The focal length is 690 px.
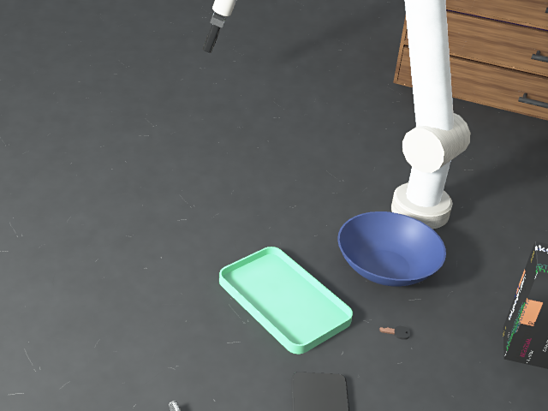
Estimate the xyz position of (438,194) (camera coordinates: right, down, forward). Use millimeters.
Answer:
(274, -18, 1155)

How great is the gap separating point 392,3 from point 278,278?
49.93 inches

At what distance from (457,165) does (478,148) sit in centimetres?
8.9

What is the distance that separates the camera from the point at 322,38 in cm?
180.4

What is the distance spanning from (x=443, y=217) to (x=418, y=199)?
51 mm

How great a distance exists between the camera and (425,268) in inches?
41.89

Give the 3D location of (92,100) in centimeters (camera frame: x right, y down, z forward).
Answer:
(-38.6, -22.2, 145.9)

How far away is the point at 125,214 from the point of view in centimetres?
115.1

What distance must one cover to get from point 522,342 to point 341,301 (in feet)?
0.813

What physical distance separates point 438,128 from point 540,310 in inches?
13.07

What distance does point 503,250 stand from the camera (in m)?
1.138

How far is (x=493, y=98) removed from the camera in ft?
4.998

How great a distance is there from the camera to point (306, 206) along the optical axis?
1201 mm

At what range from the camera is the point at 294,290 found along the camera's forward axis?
1025mm

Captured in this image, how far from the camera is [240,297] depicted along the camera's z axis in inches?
39.05

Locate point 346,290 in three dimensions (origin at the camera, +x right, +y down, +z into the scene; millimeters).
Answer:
(108, 128, 1036)

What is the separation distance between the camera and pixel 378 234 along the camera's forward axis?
3.685 ft
